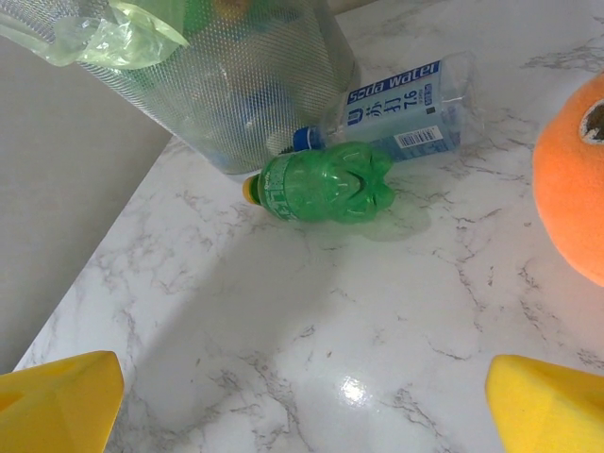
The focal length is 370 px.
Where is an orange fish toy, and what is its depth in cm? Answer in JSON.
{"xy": [576, 179], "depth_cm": 14.6}
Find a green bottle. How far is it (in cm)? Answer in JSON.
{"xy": [326, 181], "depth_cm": 26.9}
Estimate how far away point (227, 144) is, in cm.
36.1
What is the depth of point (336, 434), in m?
0.23
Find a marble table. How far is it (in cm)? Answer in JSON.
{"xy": [311, 311], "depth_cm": 28.7}
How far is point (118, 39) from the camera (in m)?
0.25
